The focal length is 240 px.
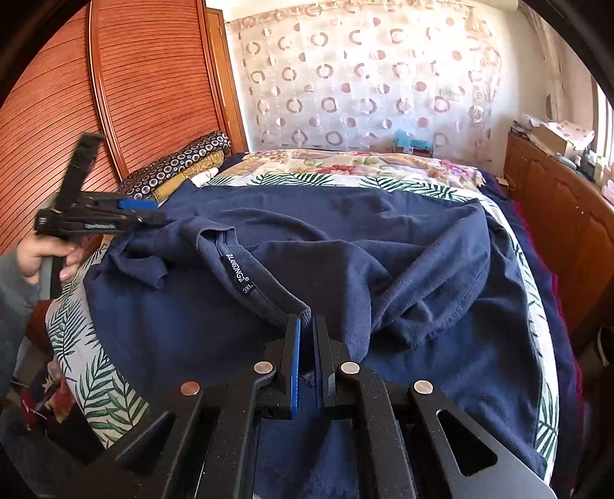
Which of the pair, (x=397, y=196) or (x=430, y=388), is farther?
(x=397, y=196)

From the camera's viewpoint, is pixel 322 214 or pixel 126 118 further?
pixel 126 118

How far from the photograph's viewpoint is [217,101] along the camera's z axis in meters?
1.056

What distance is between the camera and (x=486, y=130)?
127.9 cm

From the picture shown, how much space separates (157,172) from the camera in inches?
14.29

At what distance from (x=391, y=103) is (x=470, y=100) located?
0.666m

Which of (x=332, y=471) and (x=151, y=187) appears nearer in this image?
(x=332, y=471)

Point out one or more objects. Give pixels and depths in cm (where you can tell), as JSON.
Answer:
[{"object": "wooden sliding wardrobe", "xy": [115, 96]}, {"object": "wooden cabinet", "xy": [557, 192]}, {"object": "curtain", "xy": [365, 76], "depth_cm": 142.3}, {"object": "large navy blue T-shirt", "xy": [345, 238]}]

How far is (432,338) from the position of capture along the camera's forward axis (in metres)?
0.151

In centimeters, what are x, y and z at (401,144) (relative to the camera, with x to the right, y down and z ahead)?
(75.8, -93.6, 161.5)

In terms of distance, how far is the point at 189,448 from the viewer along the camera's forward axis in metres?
0.046

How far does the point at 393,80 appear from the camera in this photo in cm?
137.0

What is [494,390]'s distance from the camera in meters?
0.107

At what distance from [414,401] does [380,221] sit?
208 millimetres

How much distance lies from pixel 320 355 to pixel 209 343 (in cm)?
11.5

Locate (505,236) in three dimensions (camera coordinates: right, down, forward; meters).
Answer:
(0.219, -0.030, 0.195)

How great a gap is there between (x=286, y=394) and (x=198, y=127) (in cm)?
130.5

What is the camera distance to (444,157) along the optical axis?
5.209 ft
